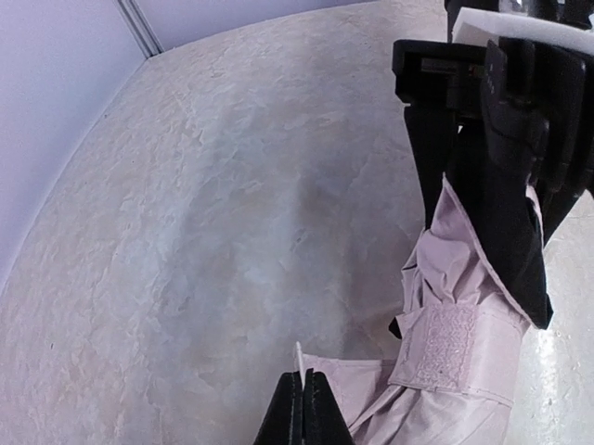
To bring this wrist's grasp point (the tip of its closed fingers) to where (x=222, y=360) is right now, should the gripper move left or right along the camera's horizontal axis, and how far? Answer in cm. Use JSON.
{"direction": "left", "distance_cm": 4.7}

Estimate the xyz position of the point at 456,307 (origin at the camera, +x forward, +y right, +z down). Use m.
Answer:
(0.099, 0.053, 0.028)

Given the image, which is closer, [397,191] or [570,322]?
[570,322]

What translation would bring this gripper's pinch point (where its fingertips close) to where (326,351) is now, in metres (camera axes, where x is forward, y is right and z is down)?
(0.075, 0.014, 0.020)

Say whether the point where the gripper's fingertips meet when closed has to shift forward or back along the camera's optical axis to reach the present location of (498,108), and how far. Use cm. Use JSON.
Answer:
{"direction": "back", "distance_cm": 4.6}

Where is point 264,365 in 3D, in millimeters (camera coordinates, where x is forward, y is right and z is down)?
(174, -19, 81)

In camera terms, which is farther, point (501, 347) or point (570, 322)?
point (570, 322)

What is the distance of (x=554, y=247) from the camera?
0.158m

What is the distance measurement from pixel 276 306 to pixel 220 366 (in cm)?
5.1

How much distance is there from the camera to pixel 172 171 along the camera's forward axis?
304 mm

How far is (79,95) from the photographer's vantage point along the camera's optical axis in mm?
454

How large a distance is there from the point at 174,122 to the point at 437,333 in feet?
1.187

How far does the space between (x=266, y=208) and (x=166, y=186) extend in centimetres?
11.6

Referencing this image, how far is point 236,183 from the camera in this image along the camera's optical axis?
26.6 centimetres

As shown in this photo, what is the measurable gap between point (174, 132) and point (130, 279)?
18.4 centimetres

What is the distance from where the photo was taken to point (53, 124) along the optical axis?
410 mm

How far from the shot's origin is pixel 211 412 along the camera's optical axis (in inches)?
6.50

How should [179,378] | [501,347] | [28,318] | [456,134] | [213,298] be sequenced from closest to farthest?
[501,347] < [456,134] < [179,378] < [213,298] < [28,318]

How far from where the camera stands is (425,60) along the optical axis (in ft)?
0.361

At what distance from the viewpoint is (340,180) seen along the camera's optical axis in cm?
23.6

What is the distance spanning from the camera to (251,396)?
16.5 centimetres

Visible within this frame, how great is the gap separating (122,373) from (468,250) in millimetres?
227

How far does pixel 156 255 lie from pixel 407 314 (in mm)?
201

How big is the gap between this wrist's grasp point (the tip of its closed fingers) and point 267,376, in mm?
86

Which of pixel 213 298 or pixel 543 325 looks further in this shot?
pixel 213 298

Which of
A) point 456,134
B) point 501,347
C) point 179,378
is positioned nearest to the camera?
point 501,347

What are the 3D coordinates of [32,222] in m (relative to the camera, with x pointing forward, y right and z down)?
(0.378, -0.397, 0.000)
